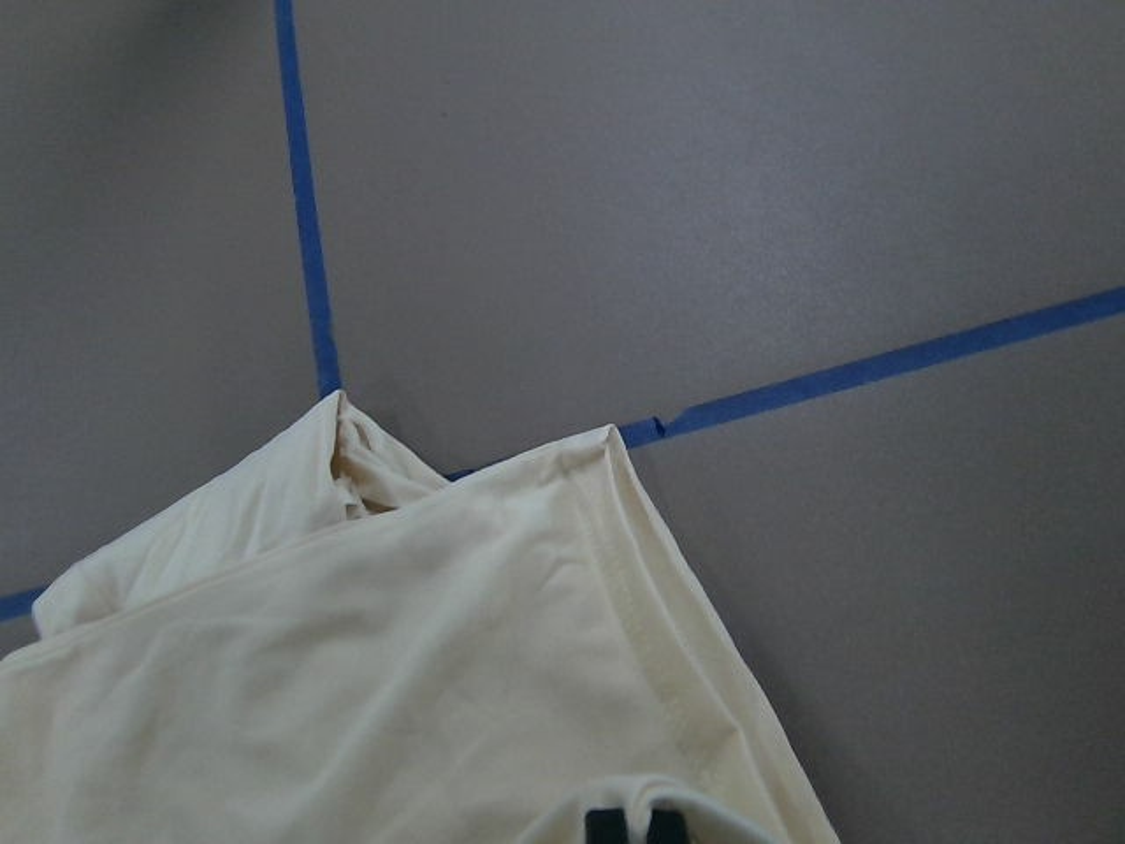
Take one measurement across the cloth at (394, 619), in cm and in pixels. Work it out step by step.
Actual size ~ 24.9 cm
Opposite edges: (39, 619), (718, 619)
Size in pixels = 718 - 39 = 679 px
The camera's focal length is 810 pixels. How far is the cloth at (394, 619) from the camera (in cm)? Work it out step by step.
Depth = focal length * actual size / size in pixels = 810 * 24.9 / 679 = 29.7 cm
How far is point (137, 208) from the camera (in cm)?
40.3
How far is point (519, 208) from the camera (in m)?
0.367
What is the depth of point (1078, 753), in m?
0.250
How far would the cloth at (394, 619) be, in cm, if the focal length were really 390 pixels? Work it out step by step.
Depth = focal length * actual size / size in pixels = 390 * 24.9 / 679 = 14.3 cm
